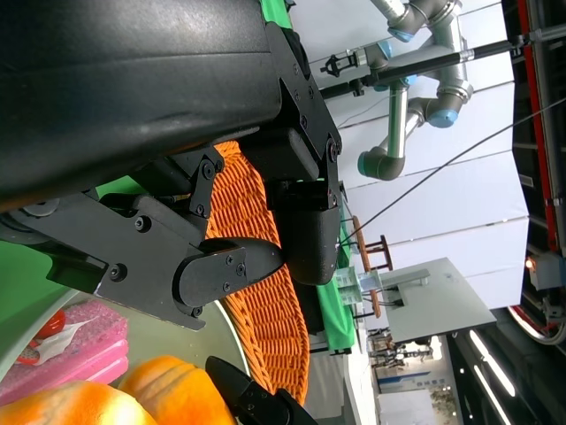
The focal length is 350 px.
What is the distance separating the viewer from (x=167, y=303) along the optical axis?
3.79 inches

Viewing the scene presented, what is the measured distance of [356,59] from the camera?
131.9 centimetres

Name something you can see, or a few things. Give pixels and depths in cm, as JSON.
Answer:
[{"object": "basket", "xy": [266, 310], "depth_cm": 46.7}]

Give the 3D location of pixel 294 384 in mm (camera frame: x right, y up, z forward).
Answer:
(7, -205, 414)

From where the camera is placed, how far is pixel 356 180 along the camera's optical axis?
1.98 meters

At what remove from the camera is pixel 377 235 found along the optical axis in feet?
6.66

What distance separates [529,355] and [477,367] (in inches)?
27.76

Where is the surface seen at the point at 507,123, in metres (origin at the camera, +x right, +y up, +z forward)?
(1.132, 0.466, 1.781)

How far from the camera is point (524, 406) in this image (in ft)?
14.71

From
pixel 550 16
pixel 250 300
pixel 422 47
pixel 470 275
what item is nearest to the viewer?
pixel 250 300

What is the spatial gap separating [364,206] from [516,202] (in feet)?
2.65

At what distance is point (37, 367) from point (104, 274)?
117mm

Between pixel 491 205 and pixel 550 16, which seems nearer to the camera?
pixel 491 205

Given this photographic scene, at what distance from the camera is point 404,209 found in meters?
1.98

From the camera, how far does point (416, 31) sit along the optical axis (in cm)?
143.1

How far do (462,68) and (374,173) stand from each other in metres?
0.58

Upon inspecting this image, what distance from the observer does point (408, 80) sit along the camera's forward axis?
126.6cm

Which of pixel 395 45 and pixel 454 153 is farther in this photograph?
pixel 454 153
